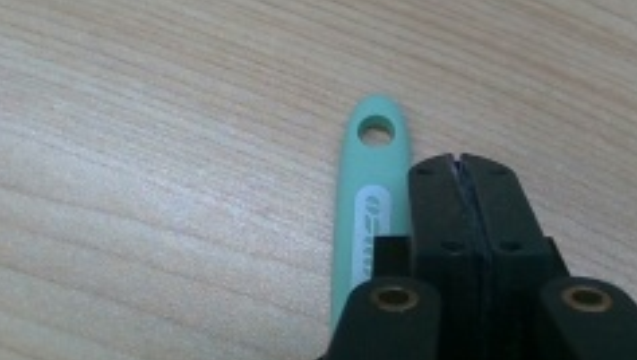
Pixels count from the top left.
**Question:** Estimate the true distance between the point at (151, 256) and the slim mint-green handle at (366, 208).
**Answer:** 4.9 centimetres

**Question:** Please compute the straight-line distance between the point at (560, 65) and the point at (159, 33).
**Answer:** 9.2 centimetres

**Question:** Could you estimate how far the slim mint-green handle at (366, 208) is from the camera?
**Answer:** 9.8 centimetres

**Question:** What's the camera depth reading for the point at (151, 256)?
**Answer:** 12.3 centimetres

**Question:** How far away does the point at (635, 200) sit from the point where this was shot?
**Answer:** 11.6 centimetres

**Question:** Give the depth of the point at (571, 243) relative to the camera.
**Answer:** 11.5 centimetres

